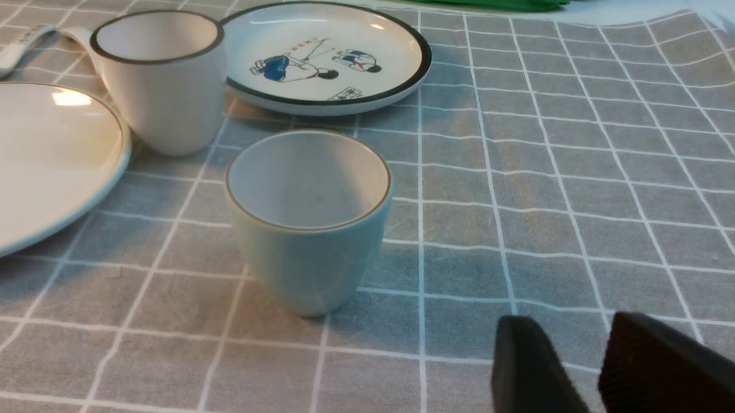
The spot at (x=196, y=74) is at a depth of 318 mm.
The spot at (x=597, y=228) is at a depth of 338 mm.
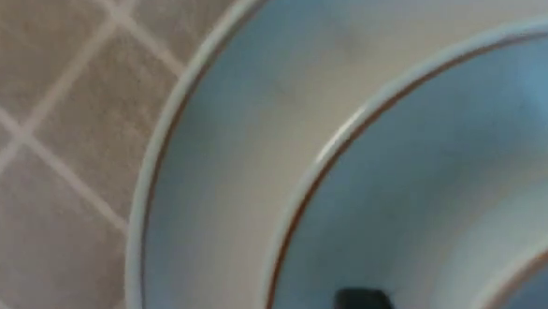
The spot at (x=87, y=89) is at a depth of 214 mm.
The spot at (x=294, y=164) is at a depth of 209 mm.
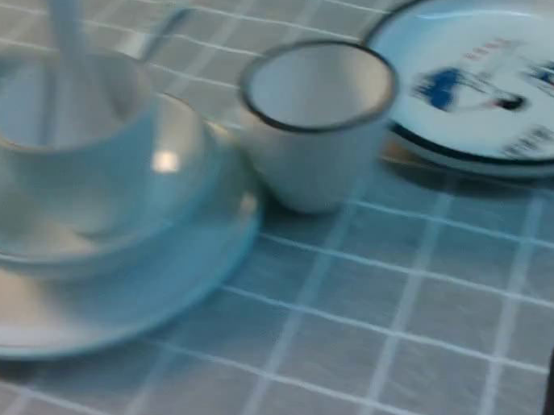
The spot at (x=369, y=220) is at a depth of 393 mm.
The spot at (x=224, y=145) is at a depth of 413 mm.
